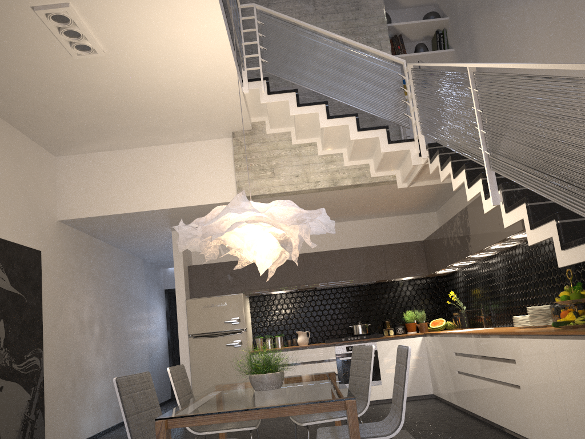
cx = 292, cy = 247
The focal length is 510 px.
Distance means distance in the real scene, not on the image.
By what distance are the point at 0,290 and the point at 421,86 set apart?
14.5 ft

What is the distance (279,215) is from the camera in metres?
3.28

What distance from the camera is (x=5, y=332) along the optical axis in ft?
15.8

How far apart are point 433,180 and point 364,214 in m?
1.83

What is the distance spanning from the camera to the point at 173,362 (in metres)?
10.5

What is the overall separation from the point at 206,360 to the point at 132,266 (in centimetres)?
272

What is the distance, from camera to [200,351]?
7031 mm

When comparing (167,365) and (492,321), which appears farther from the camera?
(167,365)

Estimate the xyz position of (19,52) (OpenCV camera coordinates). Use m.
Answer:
(-2.23, -1.59, 4.13)

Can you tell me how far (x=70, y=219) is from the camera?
6.19m

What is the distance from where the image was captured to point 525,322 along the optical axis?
4.64 m

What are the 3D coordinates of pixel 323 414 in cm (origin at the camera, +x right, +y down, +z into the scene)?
(23, 123, 373)

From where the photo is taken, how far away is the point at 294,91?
208 inches

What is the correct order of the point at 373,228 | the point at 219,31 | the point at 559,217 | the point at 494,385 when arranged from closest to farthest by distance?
the point at 559,217, the point at 219,31, the point at 494,385, the point at 373,228

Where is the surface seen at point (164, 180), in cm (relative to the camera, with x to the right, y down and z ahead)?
(-157, -83, 624)

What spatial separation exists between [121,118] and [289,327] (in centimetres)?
391

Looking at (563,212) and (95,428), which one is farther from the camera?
(95,428)

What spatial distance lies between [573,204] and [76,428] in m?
5.92

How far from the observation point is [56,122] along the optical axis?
5419 mm

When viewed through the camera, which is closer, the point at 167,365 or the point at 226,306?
the point at 226,306

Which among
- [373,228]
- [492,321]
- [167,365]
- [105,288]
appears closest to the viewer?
[492,321]

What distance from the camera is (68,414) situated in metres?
5.93

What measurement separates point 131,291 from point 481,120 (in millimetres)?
6782
